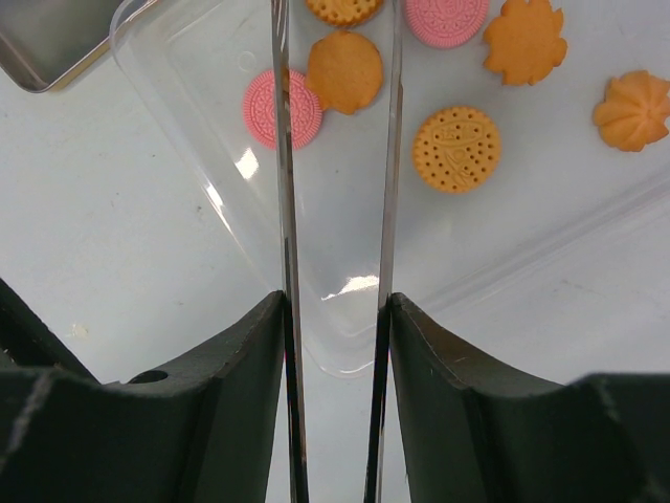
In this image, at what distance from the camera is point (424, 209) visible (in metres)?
0.249

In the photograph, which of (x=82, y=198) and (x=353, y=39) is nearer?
(x=353, y=39)

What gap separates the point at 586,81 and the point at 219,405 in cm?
25.9

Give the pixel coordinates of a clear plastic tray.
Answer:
(503, 225)

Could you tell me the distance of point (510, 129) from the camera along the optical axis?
237mm

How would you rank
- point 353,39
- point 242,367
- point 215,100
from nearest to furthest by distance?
point 242,367 < point 353,39 < point 215,100

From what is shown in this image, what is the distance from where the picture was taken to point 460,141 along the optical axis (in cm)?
22.7

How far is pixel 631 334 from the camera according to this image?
27.0 cm

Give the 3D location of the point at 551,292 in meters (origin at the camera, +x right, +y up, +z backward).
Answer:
(0.136, -0.025, -0.263)

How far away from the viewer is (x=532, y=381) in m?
0.071

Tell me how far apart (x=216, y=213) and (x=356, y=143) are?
0.312ft

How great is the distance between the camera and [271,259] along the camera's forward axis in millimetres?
258

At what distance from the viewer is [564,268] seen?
0.258m

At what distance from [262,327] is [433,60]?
0.190 metres

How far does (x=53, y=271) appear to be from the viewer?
262mm

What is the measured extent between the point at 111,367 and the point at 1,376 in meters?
0.285

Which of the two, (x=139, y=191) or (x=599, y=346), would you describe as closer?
(x=139, y=191)

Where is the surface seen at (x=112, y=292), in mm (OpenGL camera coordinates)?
(-149, -25, -266)
